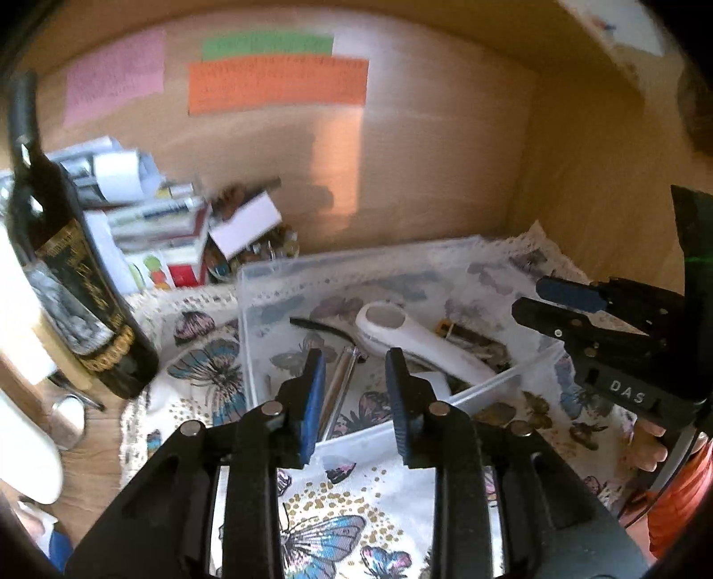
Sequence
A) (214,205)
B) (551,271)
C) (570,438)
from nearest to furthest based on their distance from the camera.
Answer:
1. (570,438)
2. (214,205)
3. (551,271)

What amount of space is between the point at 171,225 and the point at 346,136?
224 millimetres

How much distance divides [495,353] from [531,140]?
1.276ft

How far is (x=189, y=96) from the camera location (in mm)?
197

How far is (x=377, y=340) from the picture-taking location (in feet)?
0.73

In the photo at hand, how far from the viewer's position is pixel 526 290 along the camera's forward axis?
0.34 m

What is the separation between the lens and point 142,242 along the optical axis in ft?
0.57

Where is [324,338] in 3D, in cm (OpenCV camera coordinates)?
(-3.1, 4.7, 25.2)

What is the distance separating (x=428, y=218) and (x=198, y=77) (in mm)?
378

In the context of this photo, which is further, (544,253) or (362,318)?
(544,253)

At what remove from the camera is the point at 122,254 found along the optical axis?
162mm

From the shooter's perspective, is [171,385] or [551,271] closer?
[171,385]

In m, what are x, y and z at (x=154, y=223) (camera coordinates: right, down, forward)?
(-0.164, -0.052, 0.173)

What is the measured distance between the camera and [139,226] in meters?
0.17

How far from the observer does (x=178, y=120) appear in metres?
0.21

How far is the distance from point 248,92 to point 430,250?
30.8cm

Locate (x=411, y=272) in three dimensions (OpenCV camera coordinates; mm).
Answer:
(70, -19, 345)

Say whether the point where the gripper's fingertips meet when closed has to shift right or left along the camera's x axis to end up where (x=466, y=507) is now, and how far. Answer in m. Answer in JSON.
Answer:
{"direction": "right", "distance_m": 0.023}

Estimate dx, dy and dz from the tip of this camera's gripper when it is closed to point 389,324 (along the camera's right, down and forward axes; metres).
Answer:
(0.027, -0.004, 0.096)

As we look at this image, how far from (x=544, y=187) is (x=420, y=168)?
0.23 m

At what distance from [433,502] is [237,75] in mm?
419

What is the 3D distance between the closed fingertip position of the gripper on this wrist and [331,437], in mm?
89

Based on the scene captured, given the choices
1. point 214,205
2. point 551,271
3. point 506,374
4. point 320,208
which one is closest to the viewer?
point 506,374

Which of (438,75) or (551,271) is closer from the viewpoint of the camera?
(438,75)

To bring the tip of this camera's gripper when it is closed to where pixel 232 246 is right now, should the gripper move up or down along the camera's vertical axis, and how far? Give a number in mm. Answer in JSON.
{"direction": "up", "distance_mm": 75}

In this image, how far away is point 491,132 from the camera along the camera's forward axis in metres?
0.35

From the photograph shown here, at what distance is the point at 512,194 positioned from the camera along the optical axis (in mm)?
439
